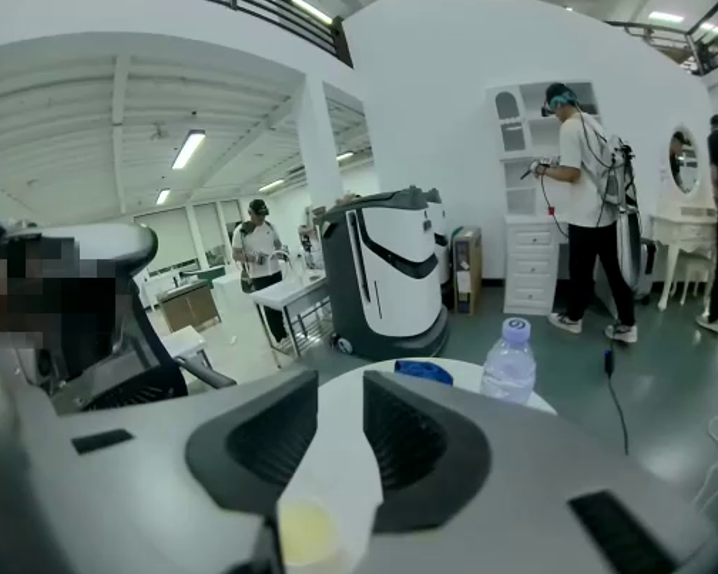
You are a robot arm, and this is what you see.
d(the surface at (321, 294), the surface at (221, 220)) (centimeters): 452
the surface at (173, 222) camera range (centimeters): 410
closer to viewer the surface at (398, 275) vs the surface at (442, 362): surface at (442, 362)
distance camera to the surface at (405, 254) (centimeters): 111
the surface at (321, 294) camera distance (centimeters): 175
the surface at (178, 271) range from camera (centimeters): 439
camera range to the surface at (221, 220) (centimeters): 454
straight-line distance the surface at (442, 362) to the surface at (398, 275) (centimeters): 73
